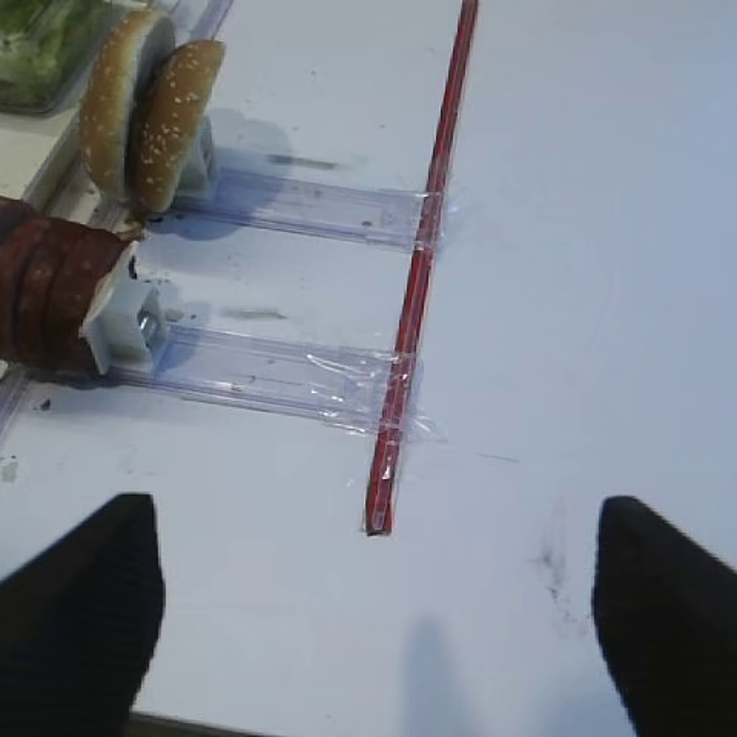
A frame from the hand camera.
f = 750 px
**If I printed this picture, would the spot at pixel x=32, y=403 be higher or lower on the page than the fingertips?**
higher

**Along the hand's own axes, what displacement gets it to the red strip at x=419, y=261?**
0.9 in to the right; 0.9 in down; 10.2 in forward

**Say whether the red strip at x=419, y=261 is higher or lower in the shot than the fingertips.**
higher

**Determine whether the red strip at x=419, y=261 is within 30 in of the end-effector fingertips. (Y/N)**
Y

